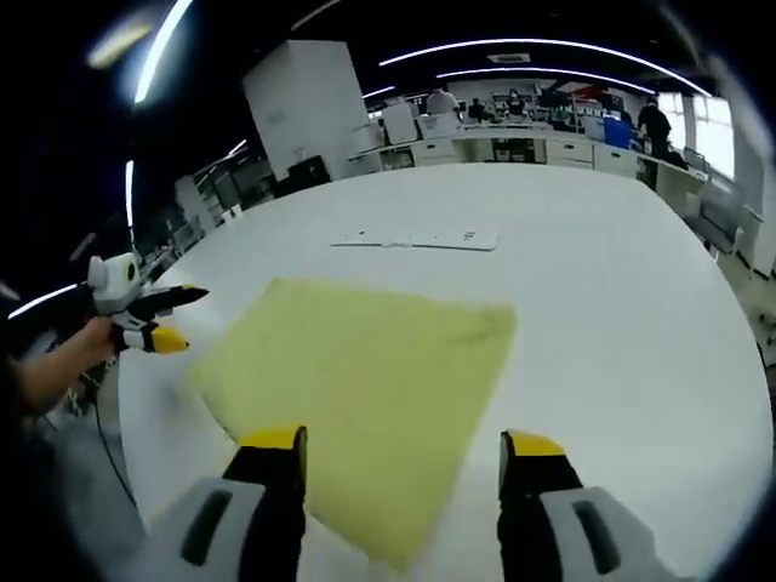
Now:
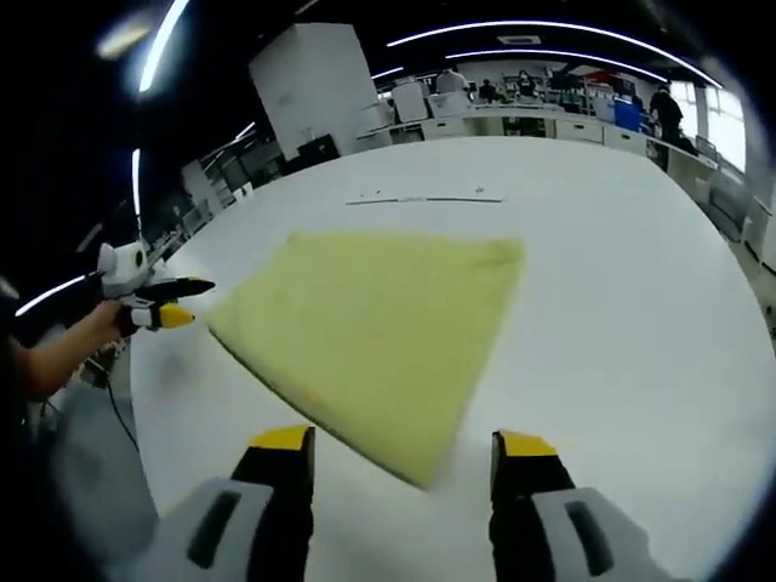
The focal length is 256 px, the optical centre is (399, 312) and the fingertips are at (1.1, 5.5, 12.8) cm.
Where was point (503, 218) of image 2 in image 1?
[494, 273]
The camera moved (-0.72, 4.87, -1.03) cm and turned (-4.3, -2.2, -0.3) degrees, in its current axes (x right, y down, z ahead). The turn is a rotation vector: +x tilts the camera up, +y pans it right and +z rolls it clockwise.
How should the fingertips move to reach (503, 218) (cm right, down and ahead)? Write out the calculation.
Match in image 1: (494, 273)
Lens distortion: too large to triangulate
Depth ~ 28.3 cm
Right of the camera ~ 12.9 cm
Down from the camera ~ -11.6 cm
Offset = (right, down, depth) - fingertips = (12.9, -11.6, 28.3) - (1.1, 5.5, 12.8) = (11.8, -17.1, 15.5) cm
Is that point where the fingertips would close? no
